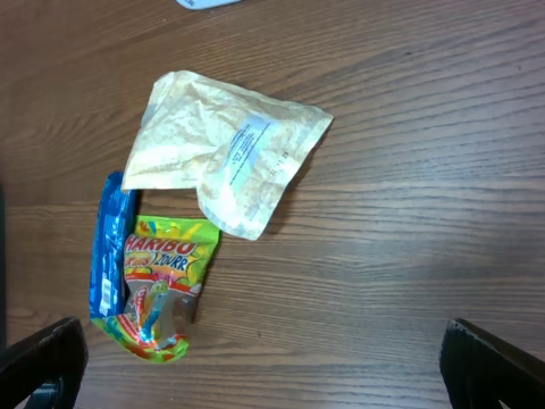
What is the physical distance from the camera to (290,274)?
37.6 centimetres

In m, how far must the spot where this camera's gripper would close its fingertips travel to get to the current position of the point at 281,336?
0.302

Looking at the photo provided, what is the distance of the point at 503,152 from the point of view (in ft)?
0.980

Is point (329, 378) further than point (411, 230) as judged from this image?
Yes

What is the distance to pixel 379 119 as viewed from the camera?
0.340 meters

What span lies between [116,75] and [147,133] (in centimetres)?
14.6

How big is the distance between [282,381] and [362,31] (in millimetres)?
355

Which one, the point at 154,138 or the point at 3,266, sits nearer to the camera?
the point at 154,138

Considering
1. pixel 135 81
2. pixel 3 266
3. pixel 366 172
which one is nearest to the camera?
pixel 366 172

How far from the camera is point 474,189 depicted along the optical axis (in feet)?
1.008

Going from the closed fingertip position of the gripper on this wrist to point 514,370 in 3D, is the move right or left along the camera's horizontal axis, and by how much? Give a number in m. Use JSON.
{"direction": "right", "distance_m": 0.048}

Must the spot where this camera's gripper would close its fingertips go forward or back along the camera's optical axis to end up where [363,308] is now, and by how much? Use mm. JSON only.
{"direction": "forward", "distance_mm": 249}

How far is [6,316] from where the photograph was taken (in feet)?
1.931

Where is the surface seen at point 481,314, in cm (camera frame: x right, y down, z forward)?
(17.0, 8.9, 30.4)

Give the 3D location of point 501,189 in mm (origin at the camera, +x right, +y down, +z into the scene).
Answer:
(183, -12, 299)

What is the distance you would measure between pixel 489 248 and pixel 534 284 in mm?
40

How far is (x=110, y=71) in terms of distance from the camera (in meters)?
0.491

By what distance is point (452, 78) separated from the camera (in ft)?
1.032

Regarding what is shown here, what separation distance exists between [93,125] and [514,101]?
0.490m

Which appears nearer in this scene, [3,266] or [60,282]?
[60,282]

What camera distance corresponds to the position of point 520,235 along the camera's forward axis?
293 mm

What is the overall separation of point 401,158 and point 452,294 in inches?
4.88

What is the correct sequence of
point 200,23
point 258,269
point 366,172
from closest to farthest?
point 366,172 → point 258,269 → point 200,23

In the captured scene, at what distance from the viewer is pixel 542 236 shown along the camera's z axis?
28.7 cm

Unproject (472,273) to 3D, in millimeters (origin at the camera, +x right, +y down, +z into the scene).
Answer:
(165, 57, 307)

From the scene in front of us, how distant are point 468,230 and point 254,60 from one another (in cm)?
26.8

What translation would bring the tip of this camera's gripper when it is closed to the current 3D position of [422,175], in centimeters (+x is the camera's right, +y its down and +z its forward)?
(13.4, -6.0, 22.9)
